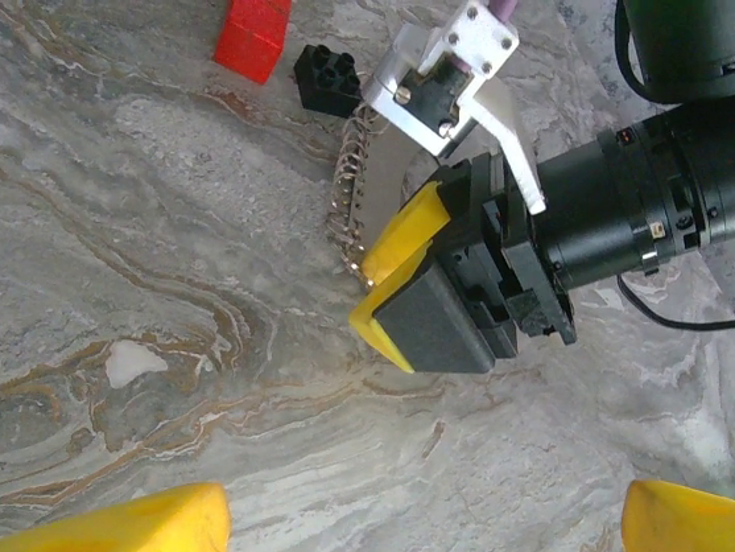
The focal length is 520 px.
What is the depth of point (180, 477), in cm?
19.8
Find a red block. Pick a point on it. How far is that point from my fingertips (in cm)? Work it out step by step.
Where the fingertips would meet: pixel (424, 512), depth ≈ 9.3 cm
Red block: pixel (252, 29), depth ≈ 26.5 cm
Forward = object depth − fingertip depth = 26.5 − 9.3 = 17.2 cm
Right of the fingertips ≈ -8.6 cm
Down from the fingertips ≈ -18.4 cm
Straight-line distance = √(forward² + right² + down²) = √(17.2² + (-8.6)² + (-18.4)²) = 26.6 cm
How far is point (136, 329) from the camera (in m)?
0.21
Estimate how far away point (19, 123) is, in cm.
21.0
